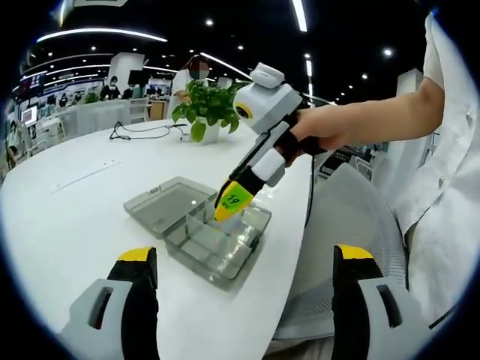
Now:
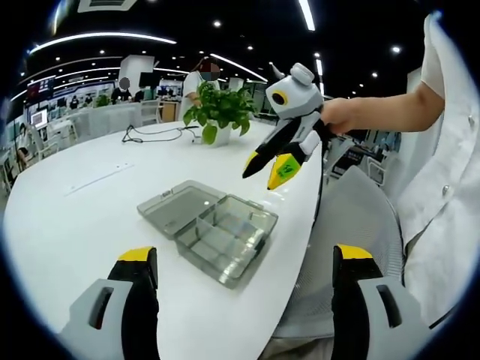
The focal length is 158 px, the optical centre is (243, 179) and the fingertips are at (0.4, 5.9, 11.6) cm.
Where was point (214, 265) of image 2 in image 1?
[206, 265]
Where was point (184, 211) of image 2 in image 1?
[172, 209]
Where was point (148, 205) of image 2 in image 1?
[135, 202]
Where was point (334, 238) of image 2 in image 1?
[329, 236]
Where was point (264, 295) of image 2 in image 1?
[261, 296]
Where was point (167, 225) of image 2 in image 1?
[155, 223]
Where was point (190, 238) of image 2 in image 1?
[180, 236]
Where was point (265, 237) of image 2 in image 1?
[259, 235]
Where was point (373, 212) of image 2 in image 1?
[367, 210]
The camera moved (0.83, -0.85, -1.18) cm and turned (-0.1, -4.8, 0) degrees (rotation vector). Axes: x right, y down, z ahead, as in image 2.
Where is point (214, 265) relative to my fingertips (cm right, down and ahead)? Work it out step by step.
Match in image 1: (206, 265)
Lens distortion: too large to triangulate
Depth ≈ 18.0 cm
Right of the camera ≈ -3.7 cm
Down from the camera ≈ 11.2 cm
Offset = (right, down, depth) − fingertips = (-3.7, 11.2, 18.0) − (0.4, 5.9, 11.6) = (-4.1, 5.3, 6.4) cm
Would the fingertips close on that exact spot? no
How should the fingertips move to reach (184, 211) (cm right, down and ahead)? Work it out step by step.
Match in image 1: (172, 209)
Lens distortion: small
With the camera's turn undone = (172, 209) rotated by (0.1, 4.8, 0) degrees = (187, 208)
Parallax in x = 187 − 184 = 3 px, too small to triangulate
Depth ≈ 28.7 cm
Right of the camera ≈ -11.5 cm
Down from the camera ≈ 6.3 cm
Offset = (right, down, depth) − fingertips = (-11.5, 6.3, 28.7) − (0.4, 5.9, 11.6) = (-11.9, 0.4, 17.1) cm
Would the fingertips close on that exact spot? no
